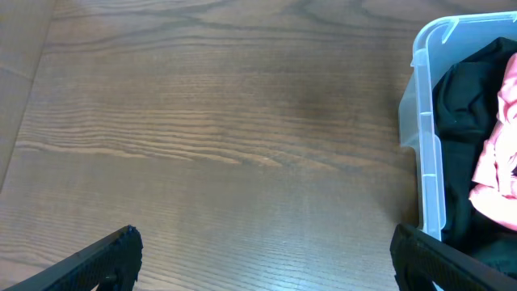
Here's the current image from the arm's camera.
How far are the gripper fingertips from the black garment at [467, 87]? Roughly is fine.
Distance is 0.27 metres.
Is the separation between the pink garment at [494, 192] and the tool tip below 0.49 metres? Answer yes or no.
yes
